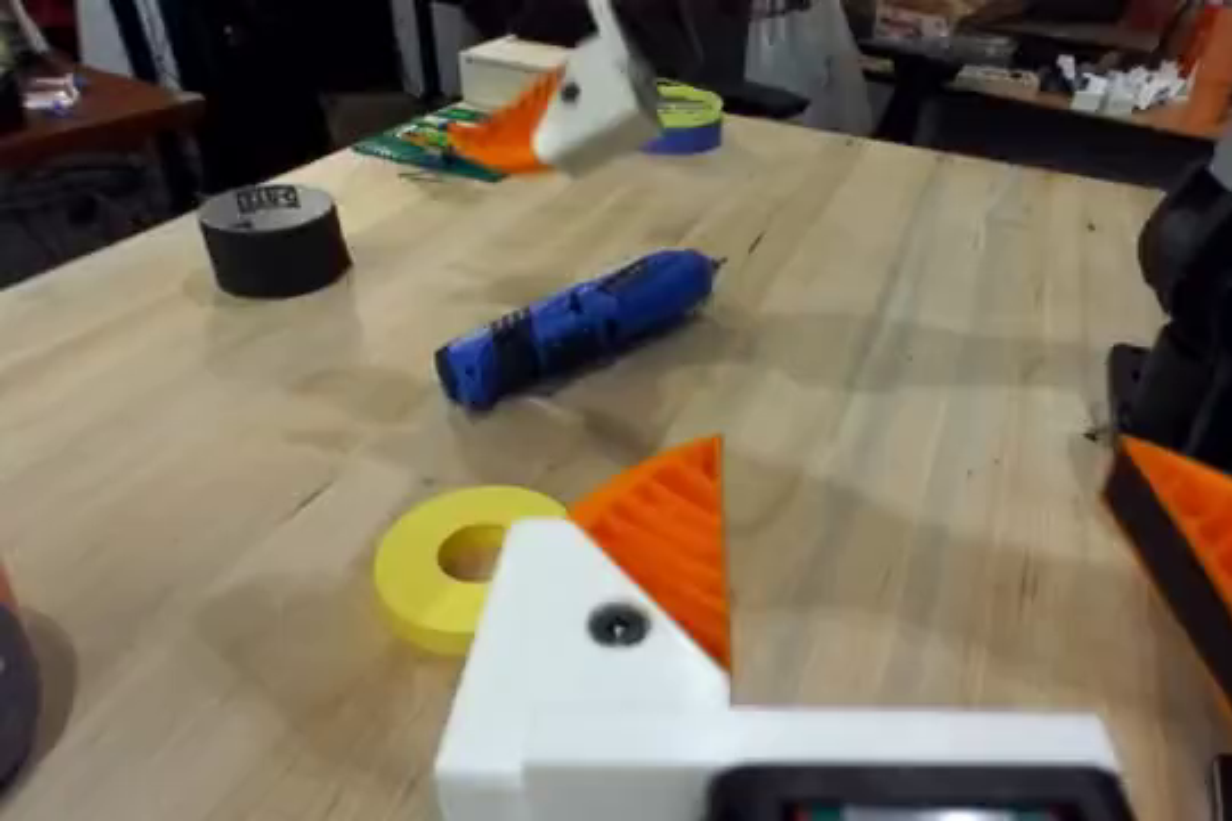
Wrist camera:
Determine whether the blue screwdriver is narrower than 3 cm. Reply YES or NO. NO
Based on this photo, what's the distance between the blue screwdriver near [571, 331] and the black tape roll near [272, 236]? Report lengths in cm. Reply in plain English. Just about 21.7 cm.
